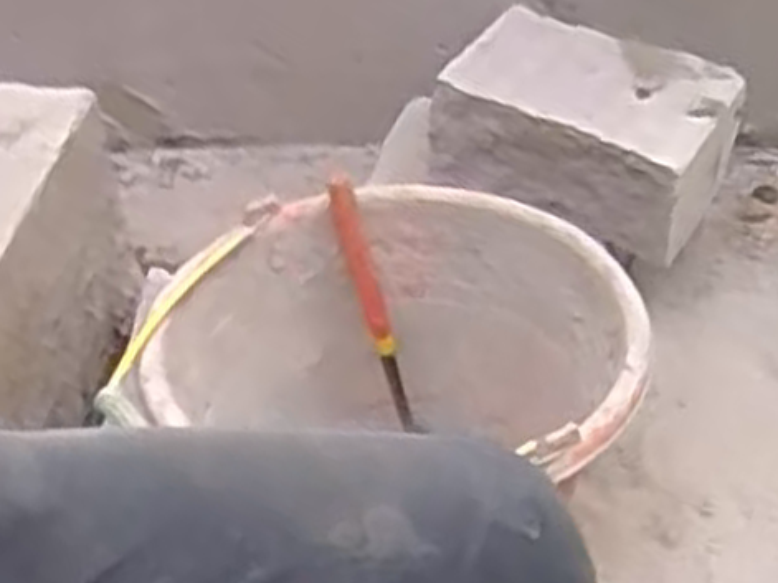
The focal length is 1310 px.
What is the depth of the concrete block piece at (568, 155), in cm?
98.4
